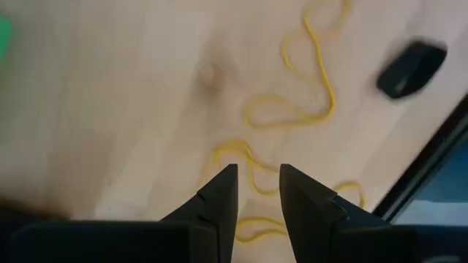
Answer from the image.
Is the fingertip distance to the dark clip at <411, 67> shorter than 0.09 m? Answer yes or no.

No.

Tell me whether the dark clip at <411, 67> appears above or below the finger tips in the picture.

Above.

